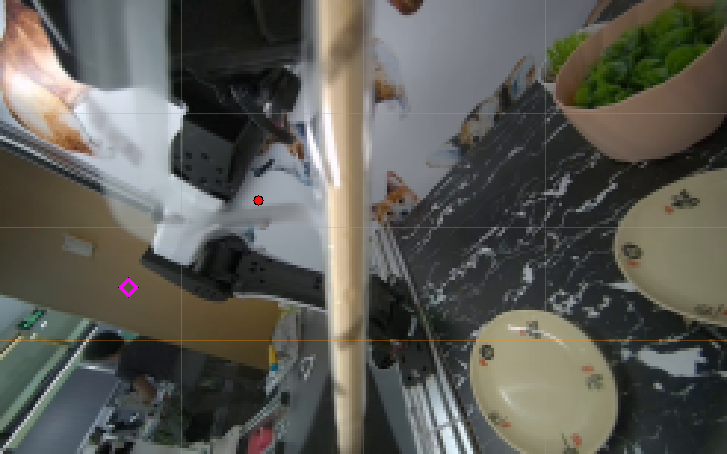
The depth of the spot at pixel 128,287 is 91 cm.
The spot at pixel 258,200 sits 66 cm from the camera.
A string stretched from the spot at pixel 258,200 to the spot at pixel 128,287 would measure 67 cm.
